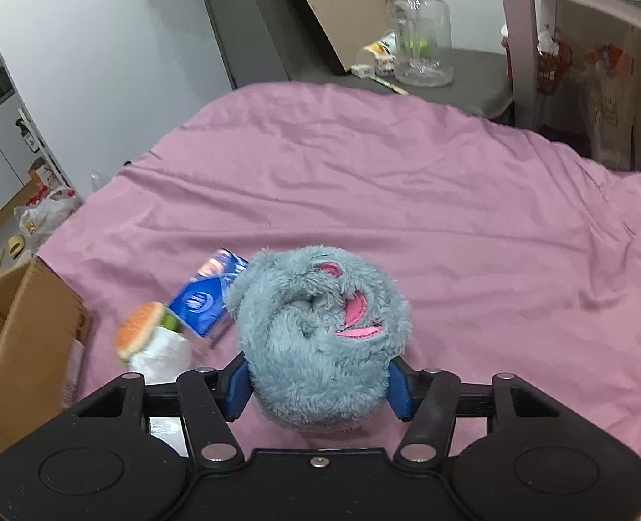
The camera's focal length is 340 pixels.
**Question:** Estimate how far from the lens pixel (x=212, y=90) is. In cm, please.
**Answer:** 144.7 cm

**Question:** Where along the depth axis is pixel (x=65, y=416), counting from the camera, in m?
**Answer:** 0.055 m

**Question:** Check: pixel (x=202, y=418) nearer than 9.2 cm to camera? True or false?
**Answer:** true

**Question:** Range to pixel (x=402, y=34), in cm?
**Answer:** 51.5 cm

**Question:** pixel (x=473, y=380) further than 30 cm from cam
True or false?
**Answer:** false

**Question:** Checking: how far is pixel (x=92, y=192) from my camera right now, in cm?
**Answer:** 117.9 cm

